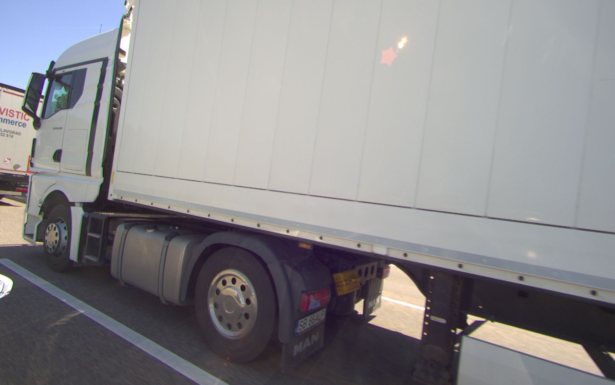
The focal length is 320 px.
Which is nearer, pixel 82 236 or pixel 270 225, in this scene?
pixel 270 225

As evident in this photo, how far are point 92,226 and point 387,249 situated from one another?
3.92 metres

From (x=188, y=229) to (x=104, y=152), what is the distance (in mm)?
1478

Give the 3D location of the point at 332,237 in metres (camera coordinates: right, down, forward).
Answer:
(0.16, 0.25, 2.20)

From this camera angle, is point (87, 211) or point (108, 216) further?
point (87, 211)

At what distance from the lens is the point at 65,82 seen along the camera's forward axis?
460cm

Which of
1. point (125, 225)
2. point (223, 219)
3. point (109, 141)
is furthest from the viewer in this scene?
point (109, 141)

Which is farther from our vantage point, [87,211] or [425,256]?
[87,211]

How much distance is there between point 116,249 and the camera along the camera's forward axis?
12.2ft

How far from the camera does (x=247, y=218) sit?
270 cm

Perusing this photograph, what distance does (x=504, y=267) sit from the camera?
5.47 ft

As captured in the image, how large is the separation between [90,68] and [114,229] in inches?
95.8

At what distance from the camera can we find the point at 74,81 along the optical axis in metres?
4.45

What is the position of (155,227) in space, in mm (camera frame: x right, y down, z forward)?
(-1829, 308, 3778)

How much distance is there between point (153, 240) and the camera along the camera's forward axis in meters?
3.51

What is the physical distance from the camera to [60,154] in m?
4.71

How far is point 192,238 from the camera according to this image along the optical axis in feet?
11.1

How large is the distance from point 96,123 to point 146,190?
1.46 meters

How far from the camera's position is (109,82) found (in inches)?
158

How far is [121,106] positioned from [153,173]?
997mm

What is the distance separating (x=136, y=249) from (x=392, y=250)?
2.95 metres

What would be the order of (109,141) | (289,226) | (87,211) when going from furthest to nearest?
(87,211) > (109,141) > (289,226)

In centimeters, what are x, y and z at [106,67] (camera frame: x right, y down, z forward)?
(-280, -177, 436)
